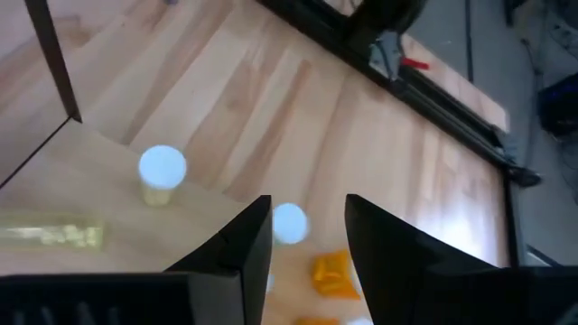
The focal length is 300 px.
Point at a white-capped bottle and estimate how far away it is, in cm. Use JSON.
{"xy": [289, 222], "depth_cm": 19.4}
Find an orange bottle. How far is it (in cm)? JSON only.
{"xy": [331, 273], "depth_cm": 23.8}
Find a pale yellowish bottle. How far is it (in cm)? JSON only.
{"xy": [57, 236], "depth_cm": 18.7}
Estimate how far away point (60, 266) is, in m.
0.181
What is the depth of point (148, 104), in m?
0.293
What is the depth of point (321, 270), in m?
0.247
